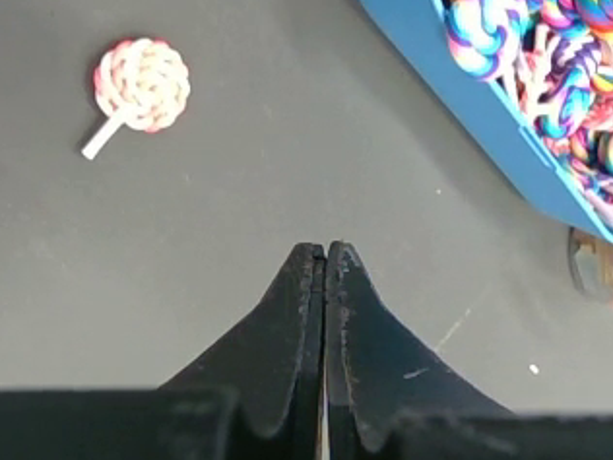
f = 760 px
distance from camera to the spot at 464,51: 193 mm.
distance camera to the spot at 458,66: 213 mm.
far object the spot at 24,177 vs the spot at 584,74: The spot at 584,74.
